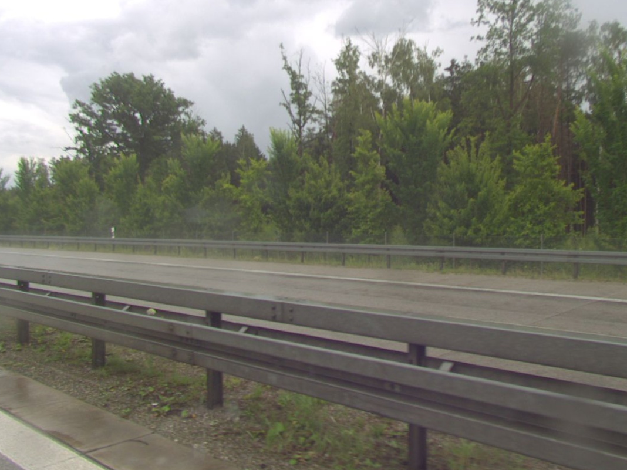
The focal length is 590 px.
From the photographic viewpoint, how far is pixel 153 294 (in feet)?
43.3

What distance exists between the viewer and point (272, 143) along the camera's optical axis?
27.1 m

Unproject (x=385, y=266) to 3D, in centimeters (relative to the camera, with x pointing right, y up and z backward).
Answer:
(245, -104, -1969)

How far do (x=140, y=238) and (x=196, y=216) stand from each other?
530cm

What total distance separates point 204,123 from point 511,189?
6427 cm

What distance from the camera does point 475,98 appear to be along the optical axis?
44.0 metres

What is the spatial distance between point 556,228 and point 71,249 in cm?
2946

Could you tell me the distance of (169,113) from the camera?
75106mm

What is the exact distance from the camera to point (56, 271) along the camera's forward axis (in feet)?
65.5

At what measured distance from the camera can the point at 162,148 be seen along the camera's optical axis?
76.9 meters

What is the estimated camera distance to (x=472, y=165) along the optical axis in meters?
20.2

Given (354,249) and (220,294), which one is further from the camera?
(354,249)

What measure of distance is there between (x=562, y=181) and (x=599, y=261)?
555 cm

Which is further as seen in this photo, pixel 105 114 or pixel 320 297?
pixel 105 114

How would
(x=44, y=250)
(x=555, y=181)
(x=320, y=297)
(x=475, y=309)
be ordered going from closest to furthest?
(x=475, y=309), (x=320, y=297), (x=555, y=181), (x=44, y=250)

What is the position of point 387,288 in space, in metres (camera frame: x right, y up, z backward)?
(1.74, -1.23, -13.67)

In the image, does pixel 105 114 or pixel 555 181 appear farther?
pixel 105 114

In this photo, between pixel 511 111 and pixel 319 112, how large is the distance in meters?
19.9

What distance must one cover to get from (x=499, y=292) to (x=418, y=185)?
9.86 m

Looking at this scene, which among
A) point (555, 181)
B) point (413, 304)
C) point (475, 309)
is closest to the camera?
point (475, 309)

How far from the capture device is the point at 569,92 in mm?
62471

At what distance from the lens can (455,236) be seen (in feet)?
65.5

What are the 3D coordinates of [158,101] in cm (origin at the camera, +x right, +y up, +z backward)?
(-1939, 1630, -7420)
